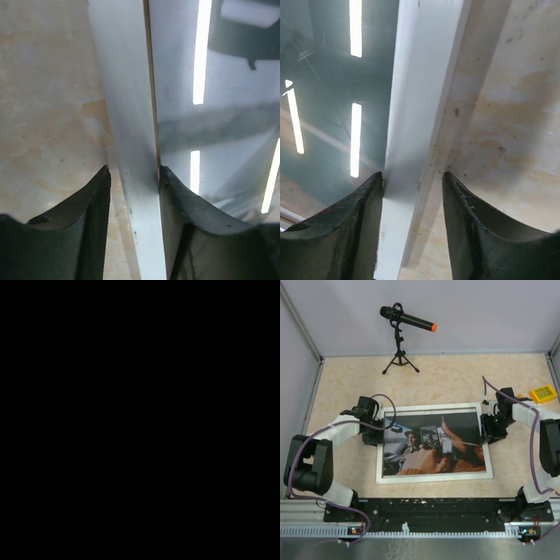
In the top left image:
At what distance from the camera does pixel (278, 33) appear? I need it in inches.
That's 4.9 in.

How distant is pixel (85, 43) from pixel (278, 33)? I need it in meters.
Roughly 0.095 m in a straight line.

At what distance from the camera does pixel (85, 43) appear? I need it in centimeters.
I'd say 11.4 cm.

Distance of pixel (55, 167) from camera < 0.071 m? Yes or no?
No.

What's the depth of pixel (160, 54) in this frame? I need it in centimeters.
Roughly 12.2 cm.

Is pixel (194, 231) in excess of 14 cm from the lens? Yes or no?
No.

